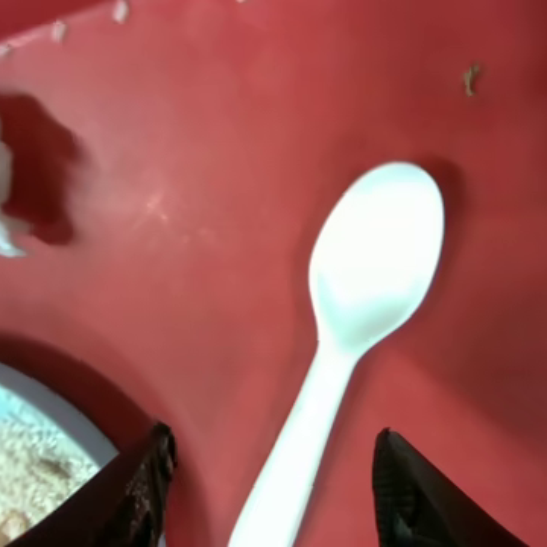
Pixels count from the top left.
Input: Find a white spoon. Give the pixel, then the depth in centimetres. Not visible? Then just say "n/a".
Output: (374, 259), 13.7 centimetres
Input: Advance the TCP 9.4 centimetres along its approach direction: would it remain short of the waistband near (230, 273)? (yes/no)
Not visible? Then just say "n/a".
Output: n/a
